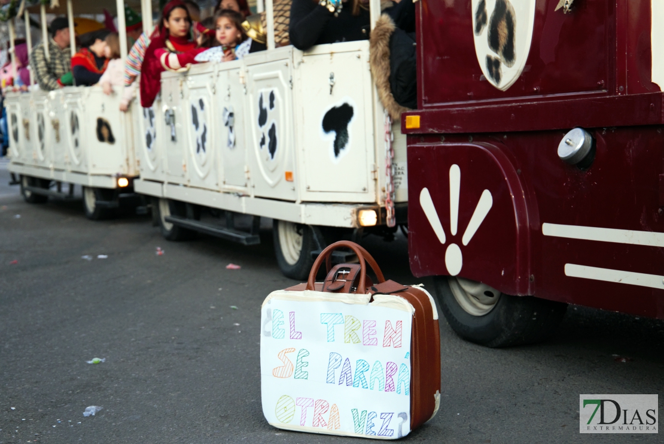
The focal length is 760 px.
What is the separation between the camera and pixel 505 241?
4.08m

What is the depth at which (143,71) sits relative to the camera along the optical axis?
9008mm

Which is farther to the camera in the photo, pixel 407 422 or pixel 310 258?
pixel 310 258

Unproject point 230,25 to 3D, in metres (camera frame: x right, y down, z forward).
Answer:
(-1.03, -1.99, 7.70)

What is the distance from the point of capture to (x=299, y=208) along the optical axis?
20.7 ft

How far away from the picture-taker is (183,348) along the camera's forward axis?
16.2ft

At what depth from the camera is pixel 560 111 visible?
3699 mm

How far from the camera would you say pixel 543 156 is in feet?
12.7

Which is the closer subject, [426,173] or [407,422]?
[407,422]

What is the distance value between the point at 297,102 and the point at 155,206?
13.9 feet

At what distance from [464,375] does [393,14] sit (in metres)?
2.86

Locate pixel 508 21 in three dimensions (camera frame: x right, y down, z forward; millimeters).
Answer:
(927, -1047, 3973)

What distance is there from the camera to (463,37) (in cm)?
430

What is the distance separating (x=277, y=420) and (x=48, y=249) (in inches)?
257

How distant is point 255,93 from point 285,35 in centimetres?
59

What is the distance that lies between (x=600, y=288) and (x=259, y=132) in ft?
13.2

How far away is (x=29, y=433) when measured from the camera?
360cm

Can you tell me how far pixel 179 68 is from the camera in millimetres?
8203

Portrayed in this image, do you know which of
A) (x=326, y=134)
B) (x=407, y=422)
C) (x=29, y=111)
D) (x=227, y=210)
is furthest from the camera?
(x=29, y=111)

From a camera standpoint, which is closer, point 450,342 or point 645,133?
point 645,133

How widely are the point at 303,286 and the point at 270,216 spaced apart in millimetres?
3425

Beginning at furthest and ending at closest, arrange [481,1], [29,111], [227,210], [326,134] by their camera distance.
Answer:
[29,111], [227,210], [326,134], [481,1]

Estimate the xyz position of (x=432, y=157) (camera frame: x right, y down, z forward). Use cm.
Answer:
(61, -39, 458)
